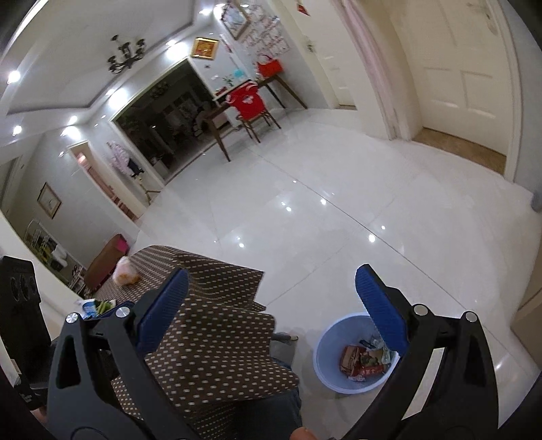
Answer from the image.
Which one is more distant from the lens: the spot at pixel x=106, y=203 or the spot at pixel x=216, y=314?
I'd go with the spot at pixel x=106, y=203.
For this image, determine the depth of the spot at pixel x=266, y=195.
Maybe 176.0 cm.
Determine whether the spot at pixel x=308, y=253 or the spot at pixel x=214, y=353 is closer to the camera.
The spot at pixel x=214, y=353 is the nearer one.
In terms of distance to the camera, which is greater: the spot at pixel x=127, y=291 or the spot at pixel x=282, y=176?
Farther: the spot at pixel x=282, y=176
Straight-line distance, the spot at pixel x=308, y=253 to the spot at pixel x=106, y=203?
Just about 336.3 cm.
